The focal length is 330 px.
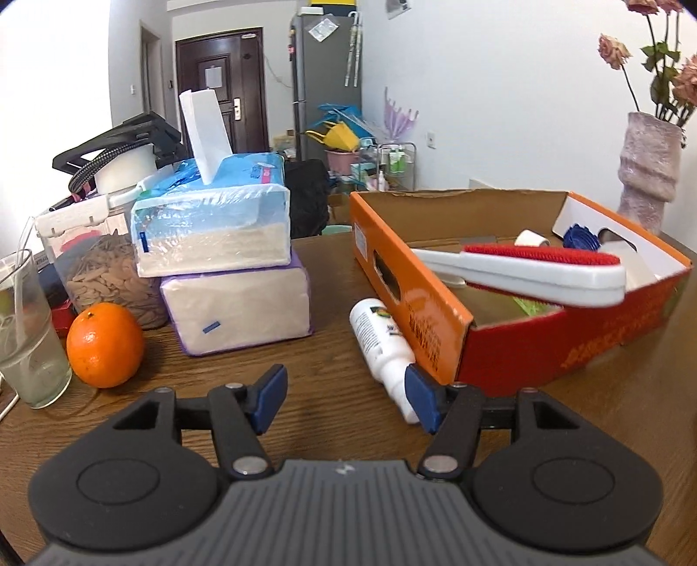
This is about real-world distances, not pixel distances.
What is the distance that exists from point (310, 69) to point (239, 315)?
9.281ft

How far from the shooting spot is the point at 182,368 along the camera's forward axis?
0.706 ft

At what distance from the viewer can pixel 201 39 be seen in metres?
3.00

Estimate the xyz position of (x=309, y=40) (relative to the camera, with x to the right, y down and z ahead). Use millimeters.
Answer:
(-320, -2106, 2139)

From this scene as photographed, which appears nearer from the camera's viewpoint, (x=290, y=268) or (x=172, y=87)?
(x=290, y=268)

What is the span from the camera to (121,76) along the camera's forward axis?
1.69 meters

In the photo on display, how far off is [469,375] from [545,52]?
1.23 metres

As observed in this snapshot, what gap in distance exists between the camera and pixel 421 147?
177.9 centimetres

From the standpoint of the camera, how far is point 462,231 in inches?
14.91

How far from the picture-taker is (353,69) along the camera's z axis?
2372mm

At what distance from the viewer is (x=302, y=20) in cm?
201.8

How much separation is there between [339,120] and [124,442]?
2.64m

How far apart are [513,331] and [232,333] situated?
182 millimetres

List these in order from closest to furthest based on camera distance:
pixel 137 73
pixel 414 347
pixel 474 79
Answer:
pixel 414 347
pixel 474 79
pixel 137 73

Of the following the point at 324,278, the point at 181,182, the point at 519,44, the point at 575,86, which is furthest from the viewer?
the point at 519,44

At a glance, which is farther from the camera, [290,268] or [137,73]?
[137,73]

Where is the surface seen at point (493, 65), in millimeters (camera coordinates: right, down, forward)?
(612, -938, 1018)

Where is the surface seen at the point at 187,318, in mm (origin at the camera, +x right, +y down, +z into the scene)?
(-110, 19, 205)

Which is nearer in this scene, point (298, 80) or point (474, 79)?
point (474, 79)

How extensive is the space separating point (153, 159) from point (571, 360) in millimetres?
363

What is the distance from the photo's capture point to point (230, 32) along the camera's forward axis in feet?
10.08

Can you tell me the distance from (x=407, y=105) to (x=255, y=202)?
2040 millimetres

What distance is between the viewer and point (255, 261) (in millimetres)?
199
